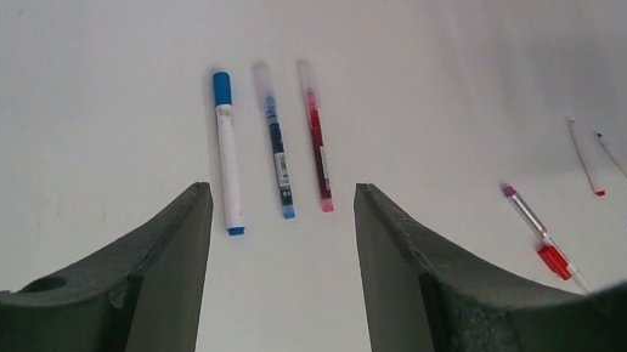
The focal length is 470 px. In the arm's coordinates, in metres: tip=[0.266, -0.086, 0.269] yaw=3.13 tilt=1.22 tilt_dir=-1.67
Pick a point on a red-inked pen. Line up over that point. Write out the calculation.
Red-inked pen: at (305, 68)
Spot straight below the gripper: (214, 259)
Gap right in the picture: about 0.080 m
Gap up in the picture: about 0.180 m
Picture right, in the arm's axes = (cos(yaw), sin(yaw)) = (cos(3.13), sin(3.13)) = (-1.000, 0.012)
Picture up, in the arm's axes = (-sin(yaw), cos(yaw)) = (-0.012, -1.000)
Move = gap right * picture right + gap up * picture up = 0.080 * (-1.000, 0.012) + 0.180 * (-0.012, -1.000) = (-0.082, -0.179) m
New position = tip + move = (0.266, -0.086) + (-0.082, -0.179) = (0.184, -0.265) m
Distance to move = sqrt((-0.082)^2 + (-0.179)^2) = 0.197 m
Lined up to begin with (within 0.02 m)? 0.197 >= 0.02, so no
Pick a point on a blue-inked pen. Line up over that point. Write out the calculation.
Blue-inked pen: at (263, 74)
Spot straight below the gripper: (214, 259)
Gap right in the picture: about 0.039 m
Gap up in the picture: about 0.169 m
Picture right, in the arm's axes = (cos(yaw), sin(yaw)) = (cos(3.13), sin(3.13)) = (-1.000, 0.012)
Picture up, in the arm's axes = (-sin(yaw), cos(yaw)) = (-0.012, -1.000)
Move = gap right * picture right + gap up * picture up = 0.039 * (-1.000, 0.012) + 0.169 * (-0.012, -1.000) = (-0.041, -0.169) m
New position = tip + move = (0.266, -0.086) + (-0.041, -0.169) = (0.225, -0.255) m
Distance to move = sqrt((-0.041)^2 + (-0.169)^2) = 0.174 m
Lined up to begin with (within 0.02 m)? 0.174 >= 0.02, so no
